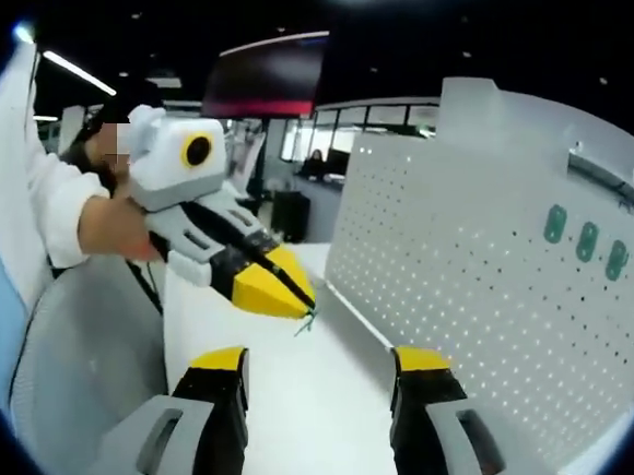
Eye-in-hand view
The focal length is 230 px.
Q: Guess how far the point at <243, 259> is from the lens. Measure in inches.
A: about 5.7 in
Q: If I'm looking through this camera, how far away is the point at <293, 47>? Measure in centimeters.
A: about 61.6 cm
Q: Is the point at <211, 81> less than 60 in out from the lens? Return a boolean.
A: true
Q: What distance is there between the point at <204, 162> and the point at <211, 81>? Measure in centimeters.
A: about 98.9 cm
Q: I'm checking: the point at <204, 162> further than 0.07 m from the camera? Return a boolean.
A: true
